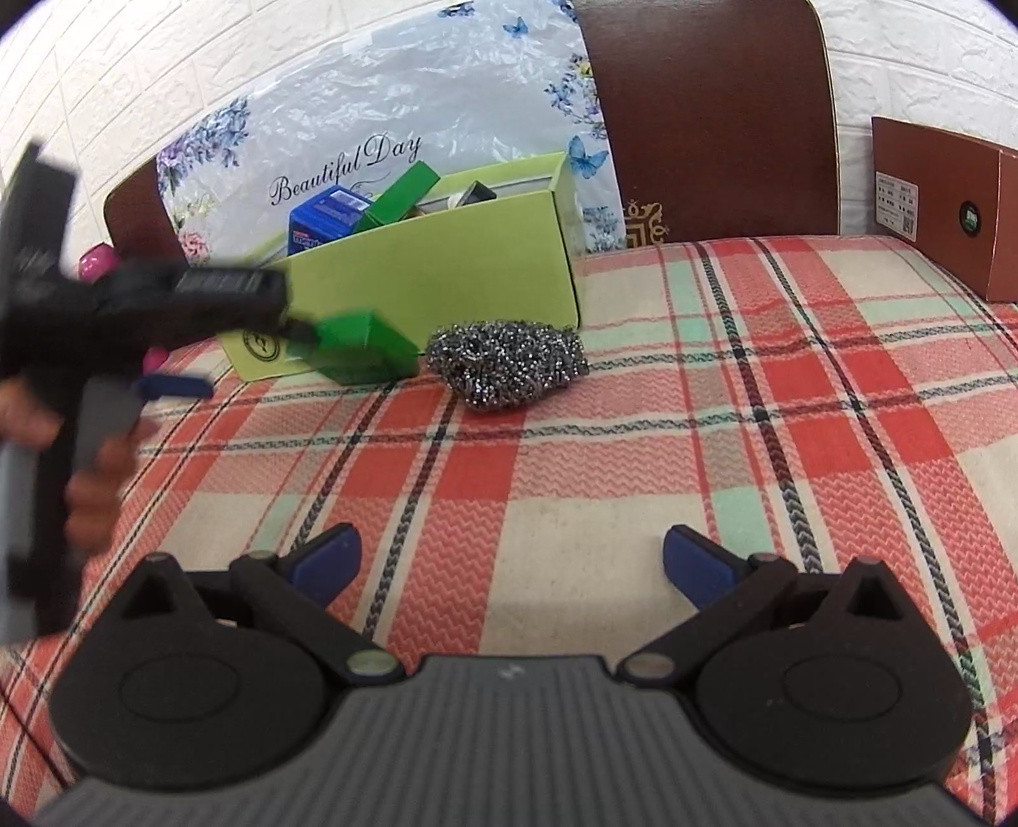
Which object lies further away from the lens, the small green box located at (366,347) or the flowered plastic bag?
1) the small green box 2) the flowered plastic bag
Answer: 2
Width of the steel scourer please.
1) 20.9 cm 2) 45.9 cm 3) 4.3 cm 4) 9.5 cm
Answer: 3
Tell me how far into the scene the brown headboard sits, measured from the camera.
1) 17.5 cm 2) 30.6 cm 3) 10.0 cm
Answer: 2
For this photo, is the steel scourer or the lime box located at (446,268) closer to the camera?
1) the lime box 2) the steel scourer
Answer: 2
